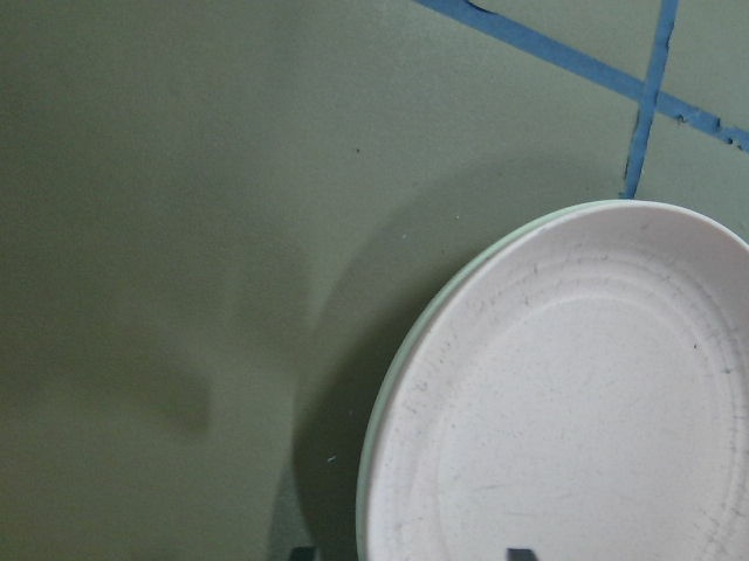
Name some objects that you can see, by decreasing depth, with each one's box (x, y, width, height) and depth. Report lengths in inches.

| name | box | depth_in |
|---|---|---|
| blue tape | [657, 92, 92, 60] | 10.4 |
| blue tape | [623, 0, 56, 199] | 10.3 |
| white plate | [357, 201, 392, 360] | 9.6 |
| blue tape | [415, 0, 228, 102] | 9.2 |

